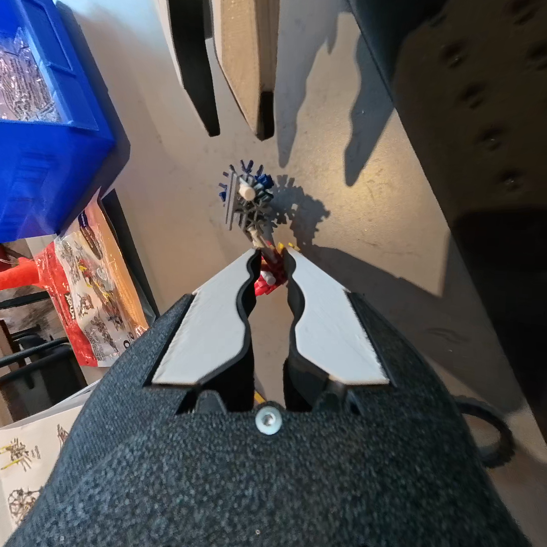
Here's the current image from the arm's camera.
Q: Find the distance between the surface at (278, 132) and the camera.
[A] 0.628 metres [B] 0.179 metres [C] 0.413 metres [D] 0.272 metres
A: B
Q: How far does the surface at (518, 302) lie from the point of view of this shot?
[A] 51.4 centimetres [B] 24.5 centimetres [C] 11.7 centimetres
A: C
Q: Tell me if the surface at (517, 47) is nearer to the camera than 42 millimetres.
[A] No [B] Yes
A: A
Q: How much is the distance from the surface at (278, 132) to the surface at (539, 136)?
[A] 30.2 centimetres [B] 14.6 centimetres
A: B
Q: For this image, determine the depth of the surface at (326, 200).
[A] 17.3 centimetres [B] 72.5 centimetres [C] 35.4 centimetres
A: A
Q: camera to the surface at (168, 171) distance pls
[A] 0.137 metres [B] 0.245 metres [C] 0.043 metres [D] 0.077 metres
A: B
